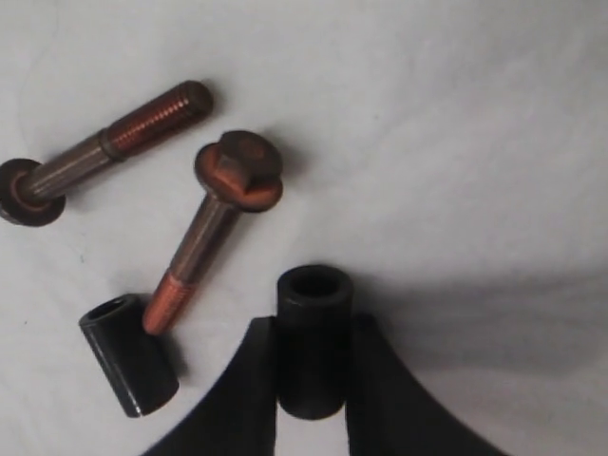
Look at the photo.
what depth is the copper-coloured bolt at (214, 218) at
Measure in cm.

~10.1cm

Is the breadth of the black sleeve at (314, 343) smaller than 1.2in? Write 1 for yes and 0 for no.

1

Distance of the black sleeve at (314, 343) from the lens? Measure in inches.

~4.0in

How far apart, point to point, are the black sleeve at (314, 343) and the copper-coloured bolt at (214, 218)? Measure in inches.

~1.4in

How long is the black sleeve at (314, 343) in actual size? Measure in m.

~0.035m

